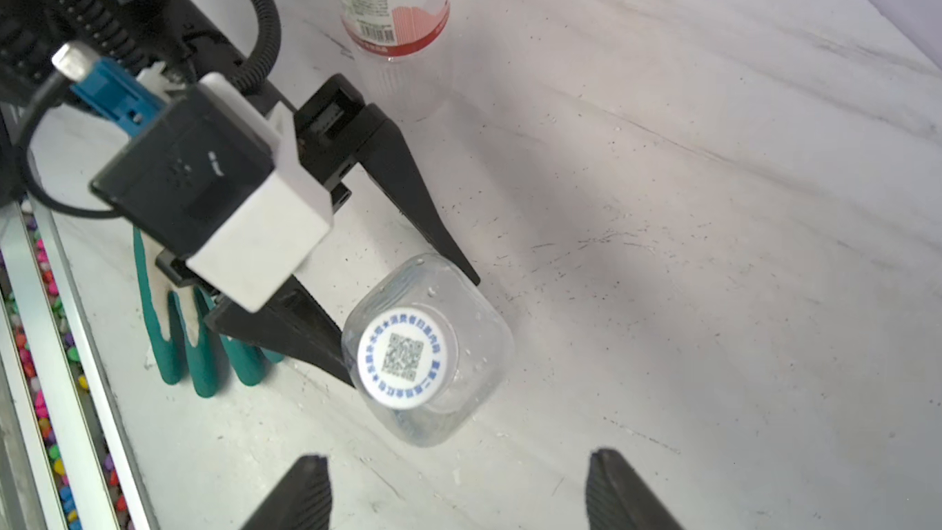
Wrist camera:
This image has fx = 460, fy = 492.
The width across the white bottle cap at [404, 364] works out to 2.9 cm.
